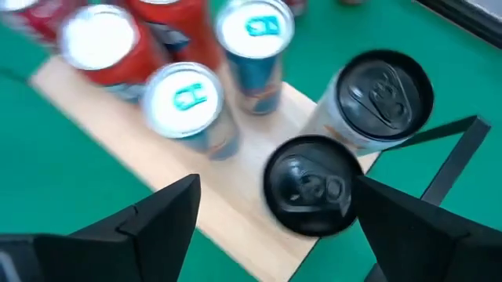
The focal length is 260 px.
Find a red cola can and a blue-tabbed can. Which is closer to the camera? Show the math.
Red cola can: at (108, 45), depth ~ 19.0 cm
Blue-tabbed can: at (185, 108), depth ~ 16.9 cm
Comparison: 16.9 < 19.0
Closer to the camera: blue-tabbed can
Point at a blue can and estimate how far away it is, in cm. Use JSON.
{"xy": [255, 22], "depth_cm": 17.9}
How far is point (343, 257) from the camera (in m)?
0.31
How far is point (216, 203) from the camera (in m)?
0.28
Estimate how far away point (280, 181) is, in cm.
13.7
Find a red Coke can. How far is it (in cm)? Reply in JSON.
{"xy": [34, 16], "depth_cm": 20.9}
